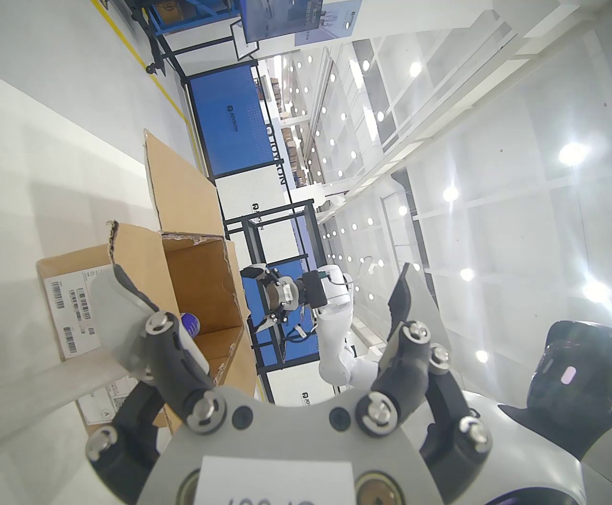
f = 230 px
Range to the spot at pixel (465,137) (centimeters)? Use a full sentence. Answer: The depth of the spot at pixel (465,137) is 406cm.
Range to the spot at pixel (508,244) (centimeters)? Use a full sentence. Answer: The depth of the spot at pixel (508,244) is 364cm.
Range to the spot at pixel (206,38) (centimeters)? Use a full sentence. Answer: The depth of the spot at pixel (206,38) is 269cm.
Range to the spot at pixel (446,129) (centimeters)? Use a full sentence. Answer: The depth of the spot at pixel (446,129) is 438cm.
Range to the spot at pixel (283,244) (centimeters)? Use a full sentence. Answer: The depth of the spot at pixel (283,244) is 344cm.
